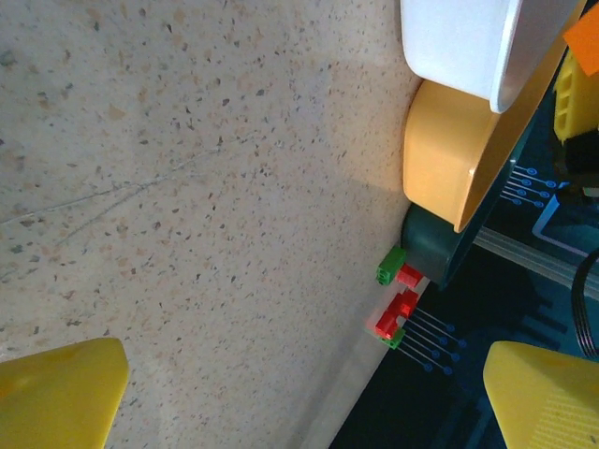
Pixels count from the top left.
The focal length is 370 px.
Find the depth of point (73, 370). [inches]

2.9

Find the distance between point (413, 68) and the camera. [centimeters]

22.5

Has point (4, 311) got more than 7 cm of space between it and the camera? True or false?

true

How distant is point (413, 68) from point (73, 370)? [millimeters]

229

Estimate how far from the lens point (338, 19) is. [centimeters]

16.9

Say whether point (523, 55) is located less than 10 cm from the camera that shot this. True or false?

false

